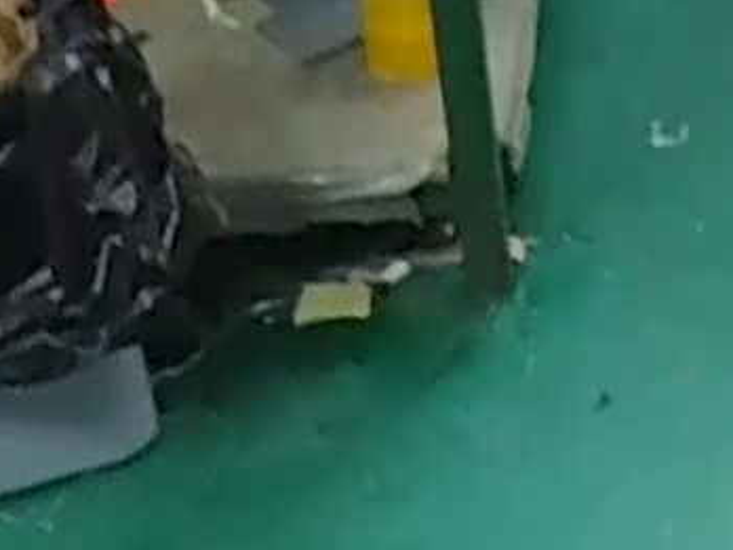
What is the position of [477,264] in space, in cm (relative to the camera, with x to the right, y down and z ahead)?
(10.4, -1.0, 148.9)

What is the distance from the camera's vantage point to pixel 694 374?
1.34m

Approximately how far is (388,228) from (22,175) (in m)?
0.40

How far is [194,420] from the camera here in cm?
139.9

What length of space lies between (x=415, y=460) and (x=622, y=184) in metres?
0.42

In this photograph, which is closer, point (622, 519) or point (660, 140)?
point (622, 519)

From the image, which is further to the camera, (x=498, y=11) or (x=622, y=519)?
(x=498, y=11)

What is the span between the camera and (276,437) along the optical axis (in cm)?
136.1

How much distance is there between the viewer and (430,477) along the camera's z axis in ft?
4.19

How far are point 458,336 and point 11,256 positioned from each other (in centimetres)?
44.0

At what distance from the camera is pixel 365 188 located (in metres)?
1.43

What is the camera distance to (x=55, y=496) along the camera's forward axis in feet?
4.49

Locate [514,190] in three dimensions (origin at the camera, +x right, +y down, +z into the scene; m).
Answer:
(0.136, -0.077, 1.449)

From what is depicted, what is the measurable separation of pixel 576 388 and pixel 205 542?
33.5 cm

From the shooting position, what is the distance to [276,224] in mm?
1433

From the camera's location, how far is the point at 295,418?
4.512 feet

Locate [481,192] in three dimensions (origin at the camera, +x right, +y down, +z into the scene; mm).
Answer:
(104, -74, 1427)

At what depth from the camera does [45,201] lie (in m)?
1.16

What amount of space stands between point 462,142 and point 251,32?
0.43 meters

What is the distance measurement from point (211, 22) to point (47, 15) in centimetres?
50.4
